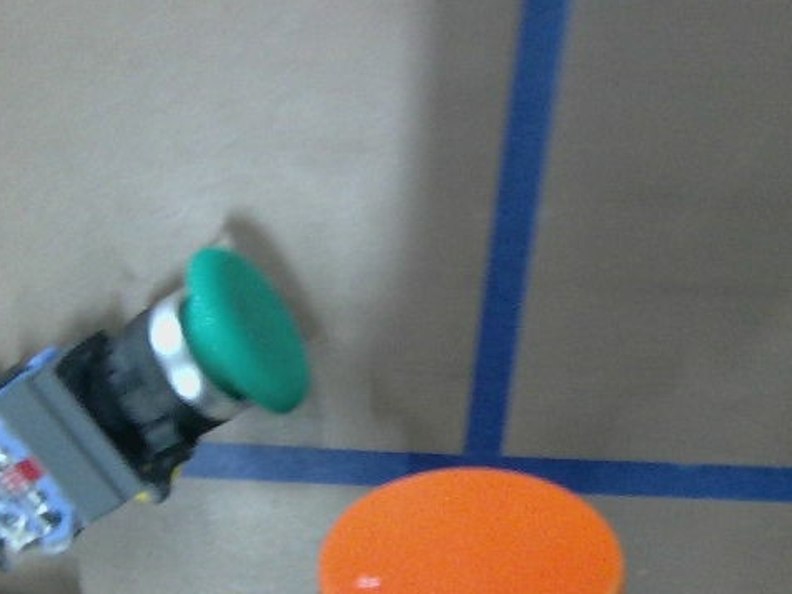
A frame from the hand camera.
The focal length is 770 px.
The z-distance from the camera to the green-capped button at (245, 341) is 15.0 cm.
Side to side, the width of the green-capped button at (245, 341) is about 3.6 cm.
